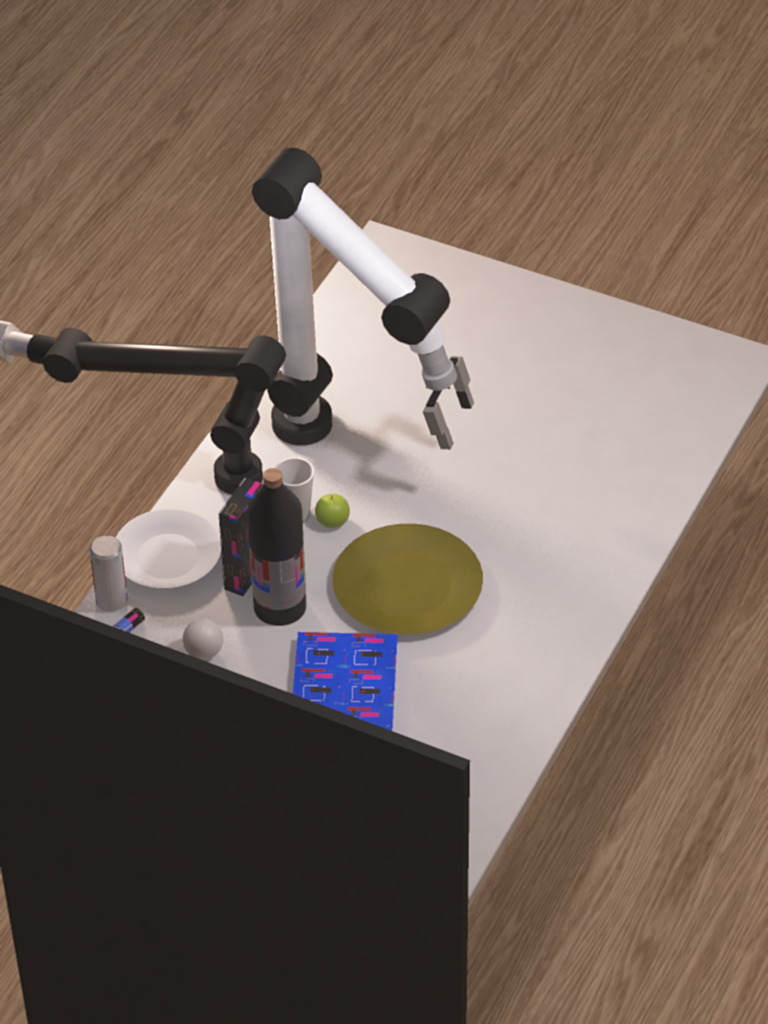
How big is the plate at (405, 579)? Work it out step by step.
Actual size ≈ 24.9 cm
Endpoints: (332, 579), (482, 579)
Apparent size = 482 - 332 = 150 px
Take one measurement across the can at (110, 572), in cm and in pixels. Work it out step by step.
Actual size ≈ 5.0 cm
Endpoints: (93, 575), (124, 571)
Apparent size = √((124 - 93)² + (575 - 571)²) = 31 px
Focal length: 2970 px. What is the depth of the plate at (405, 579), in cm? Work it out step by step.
Distance from the camera = focal length · actual size / apparent size = 2970 · 24.9 / 150 = 493.0 cm
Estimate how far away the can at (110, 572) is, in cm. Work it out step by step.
Distance from the camera = focal length · actual size / apparent size = 2970 · 5.0 / 31 = 479.0 cm
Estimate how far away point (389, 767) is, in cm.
428.2
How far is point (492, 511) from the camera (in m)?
5.055
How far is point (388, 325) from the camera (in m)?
4.827
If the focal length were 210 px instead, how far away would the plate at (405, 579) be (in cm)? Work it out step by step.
Distance from the camera = focal length · actual size / apparent size = 210 · 24.9 / 150 = 34.9 cm
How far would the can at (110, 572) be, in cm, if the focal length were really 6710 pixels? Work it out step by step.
Distance from the camera = focal length · actual size / apparent size = 6710 · 5.0 / 31 = 1082.3 cm
